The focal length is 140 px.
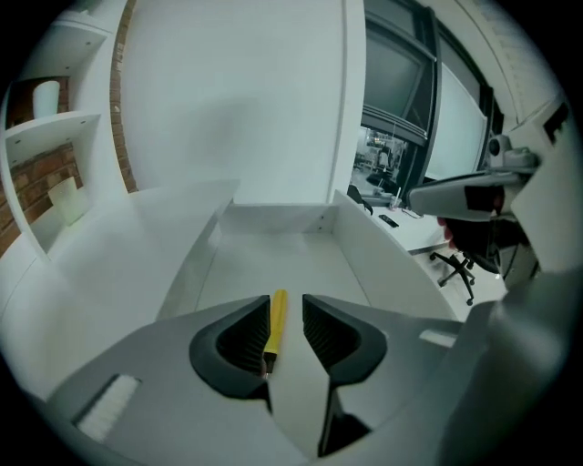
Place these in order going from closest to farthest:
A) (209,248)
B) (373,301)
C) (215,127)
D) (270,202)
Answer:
(373,301) → (209,248) → (215,127) → (270,202)

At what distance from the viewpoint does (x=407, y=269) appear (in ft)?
0.473

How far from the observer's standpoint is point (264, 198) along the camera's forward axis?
0.674 m

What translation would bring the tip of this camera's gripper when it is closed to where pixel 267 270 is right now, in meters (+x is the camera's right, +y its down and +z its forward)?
(-0.054, 0.022, 0.153)

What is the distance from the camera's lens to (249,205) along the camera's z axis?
311 mm

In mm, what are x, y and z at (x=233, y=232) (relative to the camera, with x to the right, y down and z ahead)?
(-144, 0, 333)

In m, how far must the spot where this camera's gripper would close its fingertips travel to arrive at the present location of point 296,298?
0.124

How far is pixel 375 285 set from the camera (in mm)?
202

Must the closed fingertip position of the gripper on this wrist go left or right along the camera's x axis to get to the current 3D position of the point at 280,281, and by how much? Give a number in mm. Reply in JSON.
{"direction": "left", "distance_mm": 27}

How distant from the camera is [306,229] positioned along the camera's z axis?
13.88 inches

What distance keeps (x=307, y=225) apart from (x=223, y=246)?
0.691 ft

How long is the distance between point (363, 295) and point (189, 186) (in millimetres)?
800

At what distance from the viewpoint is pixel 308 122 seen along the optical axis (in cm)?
48.8

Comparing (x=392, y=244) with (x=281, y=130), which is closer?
(x=392, y=244)

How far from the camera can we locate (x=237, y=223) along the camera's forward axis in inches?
12.72

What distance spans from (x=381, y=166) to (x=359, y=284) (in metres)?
1.389

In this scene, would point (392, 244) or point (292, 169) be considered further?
point (292, 169)

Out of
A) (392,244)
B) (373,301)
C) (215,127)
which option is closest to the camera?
(392,244)

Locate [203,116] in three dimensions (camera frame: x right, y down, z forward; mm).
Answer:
(-356, -478, 404)

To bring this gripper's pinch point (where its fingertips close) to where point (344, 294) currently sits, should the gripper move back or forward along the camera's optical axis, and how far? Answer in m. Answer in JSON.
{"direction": "forward", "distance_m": 0.117}

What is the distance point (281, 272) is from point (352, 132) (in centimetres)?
66.3

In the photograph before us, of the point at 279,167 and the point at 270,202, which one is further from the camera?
the point at 270,202

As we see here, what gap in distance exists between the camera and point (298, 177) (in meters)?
0.631

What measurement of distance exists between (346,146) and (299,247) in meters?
0.546

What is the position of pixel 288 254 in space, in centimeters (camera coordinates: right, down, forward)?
(-0.5, 4.8, 30.1)

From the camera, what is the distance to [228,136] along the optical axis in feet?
1.569

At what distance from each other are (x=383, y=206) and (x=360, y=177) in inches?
14.09
